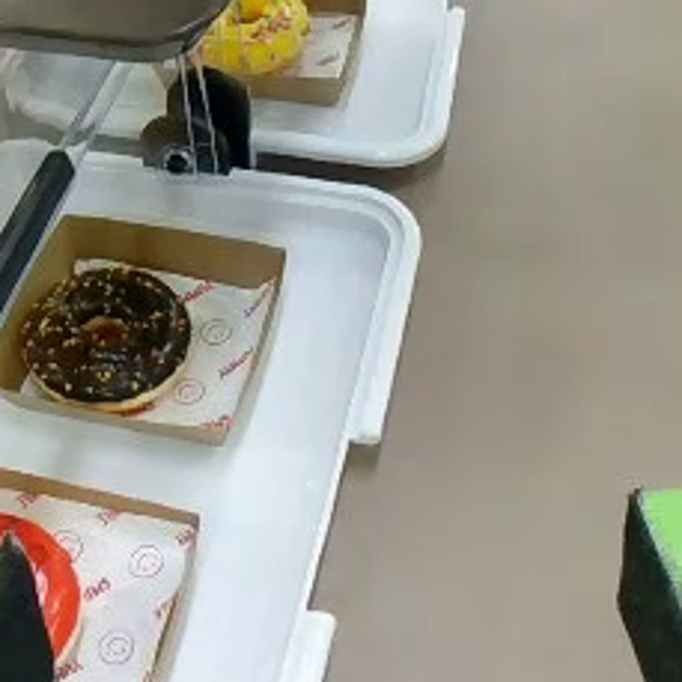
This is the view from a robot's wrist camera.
**Question:** How much is the width of the chocolate donut near [105, 341]? Report lengths in m.
**Answer:** 0.093 metres

**Question:** How far back from the lens is the chocolate donut near [105, 341]? Report lengths in m.
**Answer:** 0.587 metres

